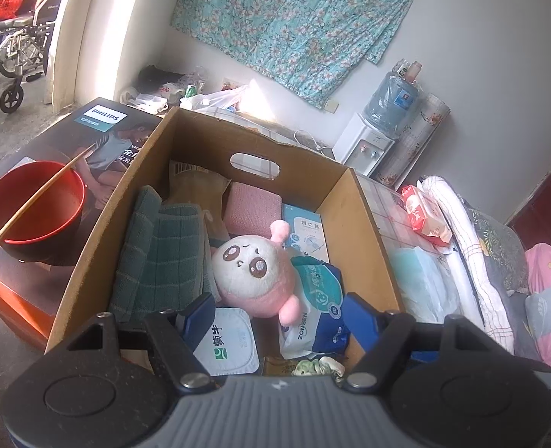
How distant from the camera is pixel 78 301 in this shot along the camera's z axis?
0.459 ft

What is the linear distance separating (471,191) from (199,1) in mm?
2781

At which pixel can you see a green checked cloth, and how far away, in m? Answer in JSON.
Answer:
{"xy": [159, 257], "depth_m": 0.286}

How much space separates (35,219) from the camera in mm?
286

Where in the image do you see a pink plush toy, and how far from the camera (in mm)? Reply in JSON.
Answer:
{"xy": [254, 276], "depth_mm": 265}

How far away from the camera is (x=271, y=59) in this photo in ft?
5.516

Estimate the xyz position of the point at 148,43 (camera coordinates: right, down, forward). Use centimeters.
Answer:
(-78.6, -112.4, 136.6)

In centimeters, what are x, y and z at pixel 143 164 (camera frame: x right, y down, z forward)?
(-13.0, -5.9, 25.3)

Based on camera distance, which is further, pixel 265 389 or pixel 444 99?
pixel 444 99

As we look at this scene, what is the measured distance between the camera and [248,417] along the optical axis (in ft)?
0.154

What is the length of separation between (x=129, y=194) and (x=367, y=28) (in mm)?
1929

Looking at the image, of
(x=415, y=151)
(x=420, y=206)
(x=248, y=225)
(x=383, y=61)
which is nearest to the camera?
(x=248, y=225)

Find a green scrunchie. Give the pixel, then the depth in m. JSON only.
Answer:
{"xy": [316, 367], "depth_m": 0.260}

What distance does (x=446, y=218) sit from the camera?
2.320 ft

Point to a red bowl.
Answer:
(34, 208)

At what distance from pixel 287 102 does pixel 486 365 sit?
205.3 cm

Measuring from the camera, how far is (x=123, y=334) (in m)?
0.082

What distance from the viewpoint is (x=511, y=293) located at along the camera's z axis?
23.70 inches

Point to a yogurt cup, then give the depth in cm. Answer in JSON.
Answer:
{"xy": [231, 345], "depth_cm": 21.7}

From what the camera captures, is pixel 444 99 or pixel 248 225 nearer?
pixel 248 225

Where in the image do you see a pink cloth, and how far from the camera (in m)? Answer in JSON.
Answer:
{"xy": [252, 210], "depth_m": 0.405}

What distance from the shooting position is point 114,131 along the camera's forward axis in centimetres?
53.0

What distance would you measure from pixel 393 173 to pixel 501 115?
1.197 meters
